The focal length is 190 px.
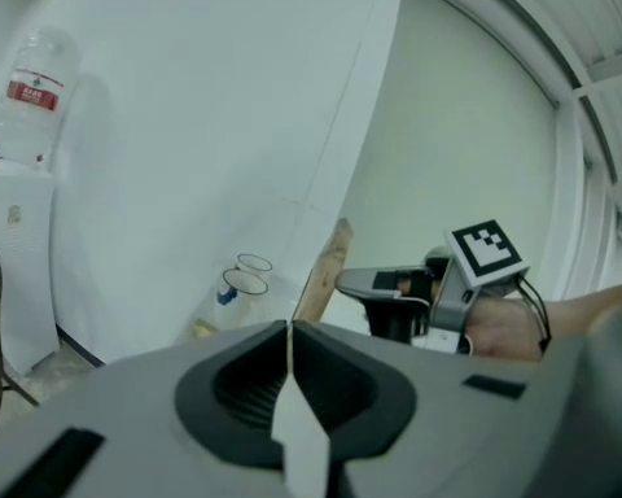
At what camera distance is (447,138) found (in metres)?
0.654

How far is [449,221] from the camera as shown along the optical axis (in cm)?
72.6

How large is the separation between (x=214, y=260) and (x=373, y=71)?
709 millimetres

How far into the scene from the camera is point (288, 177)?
1.537 feet

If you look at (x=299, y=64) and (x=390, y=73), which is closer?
(x=299, y=64)

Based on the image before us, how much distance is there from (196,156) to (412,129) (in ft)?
2.492

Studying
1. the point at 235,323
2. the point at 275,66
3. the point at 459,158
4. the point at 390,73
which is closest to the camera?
the point at 235,323

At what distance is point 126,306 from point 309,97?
87.0cm

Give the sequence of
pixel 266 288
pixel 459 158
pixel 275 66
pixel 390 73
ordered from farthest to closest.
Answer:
pixel 459 158, pixel 390 73, pixel 275 66, pixel 266 288

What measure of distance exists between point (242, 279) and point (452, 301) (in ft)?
0.954

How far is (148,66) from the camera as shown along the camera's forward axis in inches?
13.05

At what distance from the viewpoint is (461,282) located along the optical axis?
146 millimetres

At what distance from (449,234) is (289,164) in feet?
1.314

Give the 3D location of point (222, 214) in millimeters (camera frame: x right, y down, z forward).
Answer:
(-230, -87, 469)

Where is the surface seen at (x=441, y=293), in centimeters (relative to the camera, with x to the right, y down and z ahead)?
(10.7, 3.9, 14.8)

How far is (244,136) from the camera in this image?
43.2cm

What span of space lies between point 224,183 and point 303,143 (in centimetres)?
23.0

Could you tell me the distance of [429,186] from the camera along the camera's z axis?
26.89 inches

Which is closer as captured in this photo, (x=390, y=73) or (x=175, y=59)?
(x=175, y=59)

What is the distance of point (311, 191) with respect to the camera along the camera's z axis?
483 mm

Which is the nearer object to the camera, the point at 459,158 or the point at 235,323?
the point at 235,323

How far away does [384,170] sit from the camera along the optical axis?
64.8 centimetres

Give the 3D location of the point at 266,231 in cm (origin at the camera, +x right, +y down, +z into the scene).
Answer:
(-11.5, -4.4, 49.2)
